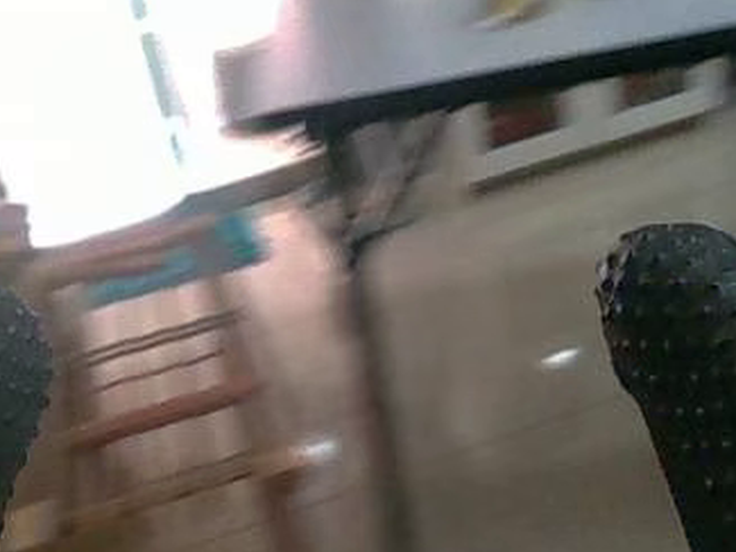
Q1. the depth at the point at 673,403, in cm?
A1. ~9.6 centimeters.

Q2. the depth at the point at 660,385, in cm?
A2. ~9.9 centimeters.

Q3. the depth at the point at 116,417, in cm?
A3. ~82.6 centimeters.

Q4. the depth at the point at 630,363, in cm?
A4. ~10.8 centimeters.

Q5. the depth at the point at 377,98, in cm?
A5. ~72.8 centimeters.

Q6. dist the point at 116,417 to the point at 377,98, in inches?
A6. ~14.7 inches.

